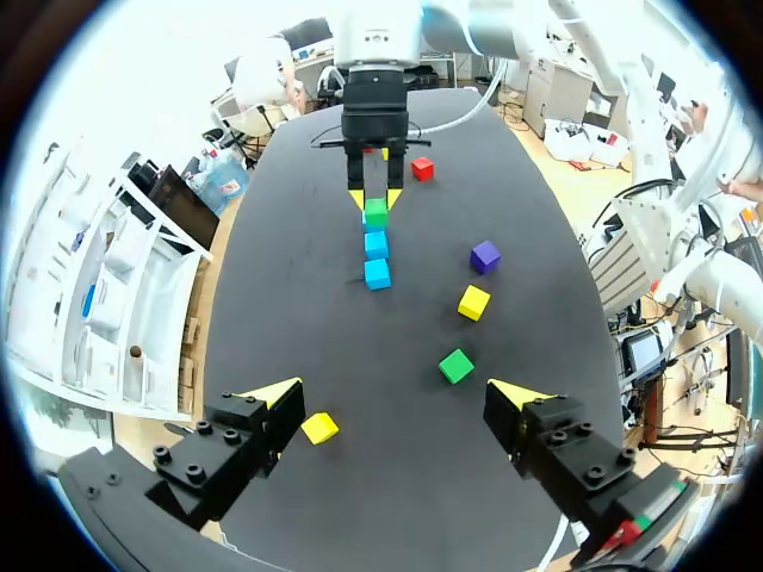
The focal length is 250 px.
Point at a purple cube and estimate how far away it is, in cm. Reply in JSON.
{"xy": [485, 256], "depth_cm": 32.5}
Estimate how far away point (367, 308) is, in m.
0.355
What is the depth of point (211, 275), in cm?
144.9
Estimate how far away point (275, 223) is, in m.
0.458
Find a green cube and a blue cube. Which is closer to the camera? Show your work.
Green cube: at (457, 366), depth: about 27.7 cm
Blue cube: at (377, 268), depth: about 34.3 cm
Depths: 27.7 < 34.3
Closer to the camera: green cube
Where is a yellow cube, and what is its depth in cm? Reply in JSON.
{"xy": [475, 298], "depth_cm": 30.5}
